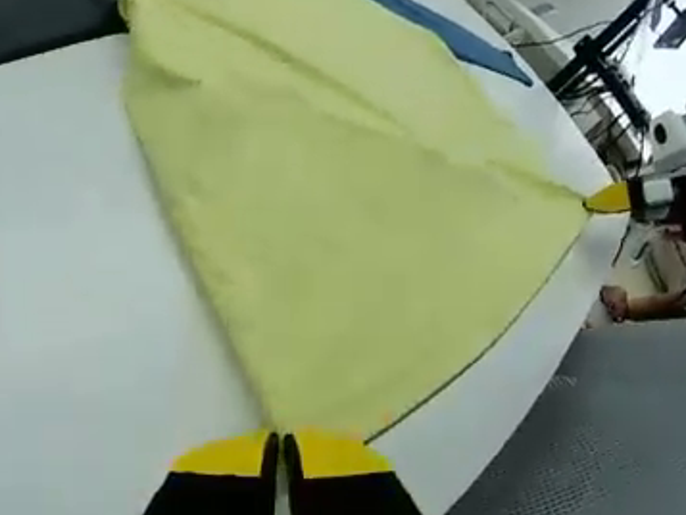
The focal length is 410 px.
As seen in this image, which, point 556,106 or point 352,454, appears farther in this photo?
point 556,106

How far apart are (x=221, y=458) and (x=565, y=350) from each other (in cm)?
24.9

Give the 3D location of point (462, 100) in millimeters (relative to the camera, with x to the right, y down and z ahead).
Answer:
(115, -143, 347)

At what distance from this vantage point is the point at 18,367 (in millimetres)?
91

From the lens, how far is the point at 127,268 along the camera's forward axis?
12.6 cm

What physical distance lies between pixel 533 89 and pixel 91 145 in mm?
653

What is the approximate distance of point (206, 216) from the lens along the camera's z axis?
0.497 feet

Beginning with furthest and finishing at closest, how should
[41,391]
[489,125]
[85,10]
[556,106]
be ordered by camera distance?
1. [556,106]
2. [489,125]
3. [85,10]
4. [41,391]

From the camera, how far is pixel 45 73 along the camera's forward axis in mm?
140

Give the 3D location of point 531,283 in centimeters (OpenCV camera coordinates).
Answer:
(13.0, 1.7, 25.7)

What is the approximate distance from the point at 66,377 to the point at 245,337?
6.4 cm

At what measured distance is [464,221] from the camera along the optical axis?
24.2cm

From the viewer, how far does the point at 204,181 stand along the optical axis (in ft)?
0.520

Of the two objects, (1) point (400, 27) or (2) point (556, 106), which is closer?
(1) point (400, 27)

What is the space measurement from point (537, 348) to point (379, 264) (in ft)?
0.417

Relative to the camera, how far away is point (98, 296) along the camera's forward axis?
116mm

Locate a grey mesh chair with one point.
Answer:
(604, 444)

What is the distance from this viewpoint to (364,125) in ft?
0.767
